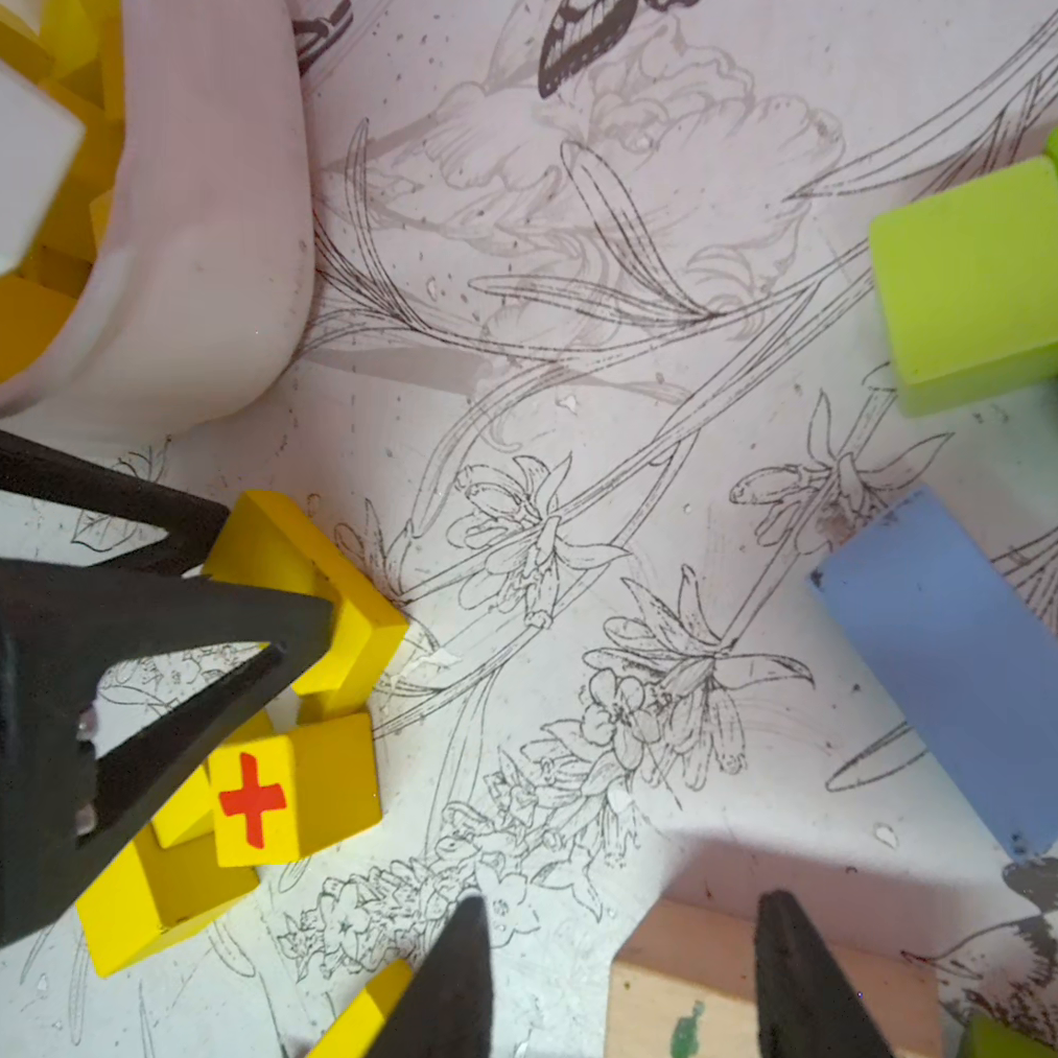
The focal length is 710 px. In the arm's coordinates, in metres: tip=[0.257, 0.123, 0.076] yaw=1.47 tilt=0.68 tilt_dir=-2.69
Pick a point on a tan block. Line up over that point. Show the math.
Tan block: at (688, 1017)
Going straight down, the gripper lands at: (745, 808)
Error right in the picture ≈ -0.004 m
Error up in the picture ≈ -0.030 m
Picture right, in the arm's axes = (cos(yaw), sin(yaw)) = (cos(1.47), sin(1.47)) = (0.101, 0.995)
Picture up, in the arm's axes = (-sin(yaw), cos(yaw)) = (-0.995, 0.101)
Move = error right × picture right + error up × picture up = -0.004 × (0.101, 0.995) + (-0.030) × (-0.995, 0.101) = (0.029, -0.007) m
Target = tip + move = (0.257, 0.123) + (0.029, -0.007) = (0.286, 0.116) m
Length of the move = √(0.029² + (-0.007)²) = 0.030 m
Lined up before the move (within 0.02 m)? 0.030 ≥ 0.02, so no
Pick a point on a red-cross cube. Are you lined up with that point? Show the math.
Red-cross cube: at (253, 799)
Going straight down, the gripper lands at: (745, 808)
Error right in the picture ≈ -0.116 m
Error up in the picture ≈ -0.003 m
Picture right, in the arm's axes = (cos(yaw), sin(yaw)) = (cos(1.47), sin(1.47)) = (0.101, 0.995)
Picture up, in the arm's axes = (-sin(yaw), cos(yaw)) = (-0.995, 0.101)
Move = error right × picture right + error up × picture up = -0.116 × (0.101, 0.995) + (-0.003) × (-0.995, 0.101) = (-0.009, -0.116) m
Target = tip + move = (0.257, 0.123) + (-0.009, -0.116) = (0.248, 0.007) m
Length of the move = √((-0.009)² + (-0.116)²) = 0.116 m
Lined up (within 0.02 m)? 0.116 ≥ 0.02, so no
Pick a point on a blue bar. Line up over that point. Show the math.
Blue bar: at (982, 672)
Going straight down, the gripper lands at: (745, 808)
Error right in the picture ≈ 0.048 m
Error up in the picture ≈ 0.032 m
Picture right, in the arm's axes = (cos(yaw), sin(yaw)) = (cos(1.47), sin(1.47)) = (0.101, 0.995)
Picture up, in the arm's axes = (-sin(yaw), cos(yaw)) = (-0.995, 0.101)
Move = error right × picture right + error up × picture up = 0.048 × (0.101, 0.995) + 0.032 × (-0.995, 0.101) = (-0.027, 0.051) m
Target = tip + move = (0.257, 0.123) + (-0.027, 0.051) = (0.230, 0.174) m
Length of the move = √((-0.027)² + 0.051²) = 0.058 m
Lined up before the move (within 0.02 m)? 0.058 ≥ 0.02, so no
